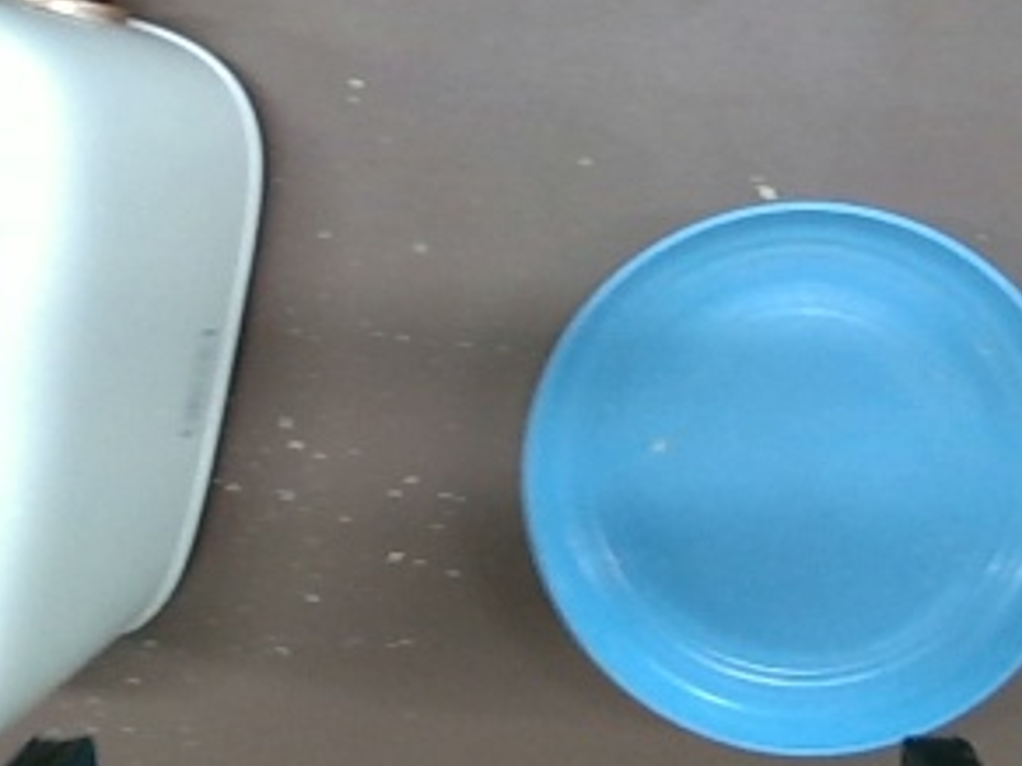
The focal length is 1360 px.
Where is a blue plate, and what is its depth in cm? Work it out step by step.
Position in the image: (813, 463)
Endpoints: (808, 204), (808, 753)
Apparent size = 753 - 204 = 549 px
Real size ≈ 19.8 cm
Distance = focal length * real size / apparent size = 1360 * 19.8 / 549 = 49.0 cm
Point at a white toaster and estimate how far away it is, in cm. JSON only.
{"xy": [5, 187], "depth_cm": 34.4}
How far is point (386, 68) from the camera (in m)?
0.497
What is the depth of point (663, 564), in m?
0.500
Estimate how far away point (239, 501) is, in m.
0.515
